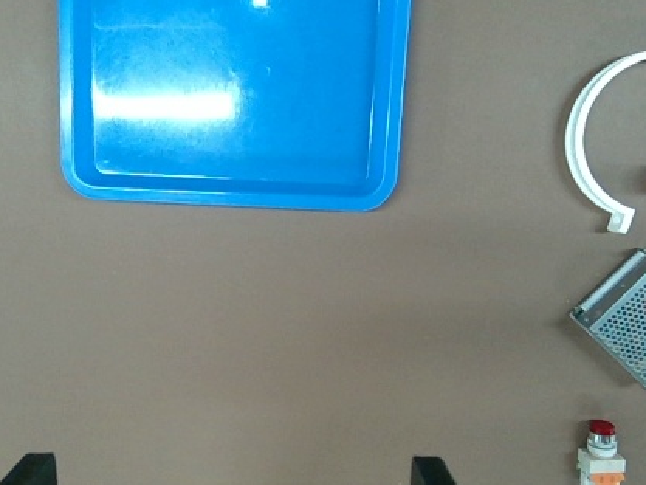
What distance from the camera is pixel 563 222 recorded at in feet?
2.105

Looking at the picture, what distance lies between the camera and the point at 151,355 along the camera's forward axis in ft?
2.092

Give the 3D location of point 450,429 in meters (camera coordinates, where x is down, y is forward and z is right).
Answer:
(0.207, 0.668, 0.139)

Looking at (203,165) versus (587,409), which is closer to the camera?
(203,165)

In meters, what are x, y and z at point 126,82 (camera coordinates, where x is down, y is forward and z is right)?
(-0.161, 0.596, -0.199)

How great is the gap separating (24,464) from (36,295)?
0.541m

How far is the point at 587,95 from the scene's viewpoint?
0.603 metres

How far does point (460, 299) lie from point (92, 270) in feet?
1.288

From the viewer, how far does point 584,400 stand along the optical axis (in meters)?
0.671

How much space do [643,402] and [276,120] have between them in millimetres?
499

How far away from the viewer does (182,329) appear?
25.03 inches

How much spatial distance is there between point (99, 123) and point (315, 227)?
0.245 meters

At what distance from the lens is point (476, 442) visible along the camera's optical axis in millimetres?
672

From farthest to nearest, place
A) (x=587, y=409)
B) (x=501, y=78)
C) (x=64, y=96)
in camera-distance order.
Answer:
1. (x=587, y=409)
2. (x=501, y=78)
3. (x=64, y=96)

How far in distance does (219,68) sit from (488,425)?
0.476 meters

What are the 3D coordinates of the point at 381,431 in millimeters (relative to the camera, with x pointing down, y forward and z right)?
(209, 664, 64)

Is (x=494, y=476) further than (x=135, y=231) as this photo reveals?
Yes

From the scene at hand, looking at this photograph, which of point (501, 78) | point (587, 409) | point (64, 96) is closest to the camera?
point (64, 96)

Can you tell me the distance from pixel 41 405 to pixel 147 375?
128 mm

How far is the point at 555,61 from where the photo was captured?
24.33 inches

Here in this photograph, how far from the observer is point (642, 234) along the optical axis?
0.648m

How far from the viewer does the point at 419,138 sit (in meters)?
0.621

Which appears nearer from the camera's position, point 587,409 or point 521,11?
point 521,11
